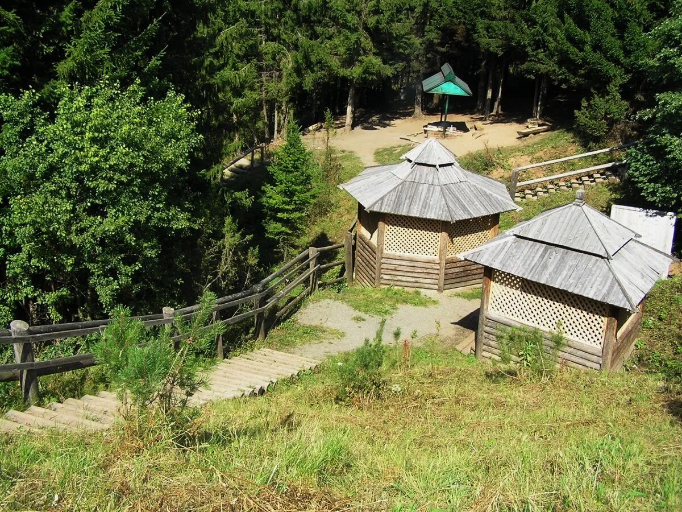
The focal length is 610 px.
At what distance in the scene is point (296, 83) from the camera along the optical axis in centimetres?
3419

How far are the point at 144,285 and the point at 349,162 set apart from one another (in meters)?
19.4

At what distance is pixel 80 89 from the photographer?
42.7 feet

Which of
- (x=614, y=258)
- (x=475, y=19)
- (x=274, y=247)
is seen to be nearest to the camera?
(x=614, y=258)

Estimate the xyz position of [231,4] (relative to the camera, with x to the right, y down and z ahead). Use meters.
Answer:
(-5.40, -12.41, 29.98)

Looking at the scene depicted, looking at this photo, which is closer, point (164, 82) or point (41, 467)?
point (41, 467)

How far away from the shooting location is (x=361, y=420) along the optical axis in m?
7.54

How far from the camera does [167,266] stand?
1444 centimetres

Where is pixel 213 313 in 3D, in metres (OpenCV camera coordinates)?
(-2.24, 1.02, 10.73)

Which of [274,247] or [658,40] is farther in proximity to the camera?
[274,247]

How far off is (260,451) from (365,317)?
986 centimetres

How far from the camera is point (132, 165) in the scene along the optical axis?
11812 mm

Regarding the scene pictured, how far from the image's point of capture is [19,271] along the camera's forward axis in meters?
11.2

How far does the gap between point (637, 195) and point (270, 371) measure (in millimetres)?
16437

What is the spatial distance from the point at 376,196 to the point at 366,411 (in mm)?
9325

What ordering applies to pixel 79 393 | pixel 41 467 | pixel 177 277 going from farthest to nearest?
pixel 177 277 → pixel 79 393 → pixel 41 467

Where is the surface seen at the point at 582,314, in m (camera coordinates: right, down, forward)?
(4.35, 1.05, 10.95)

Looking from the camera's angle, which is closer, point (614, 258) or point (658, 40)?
point (614, 258)

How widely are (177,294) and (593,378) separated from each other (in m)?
9.40

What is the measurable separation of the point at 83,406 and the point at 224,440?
9.13 feet

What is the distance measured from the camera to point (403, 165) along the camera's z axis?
1767cm

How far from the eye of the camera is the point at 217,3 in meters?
18.4

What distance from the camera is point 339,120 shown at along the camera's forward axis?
4244 cm
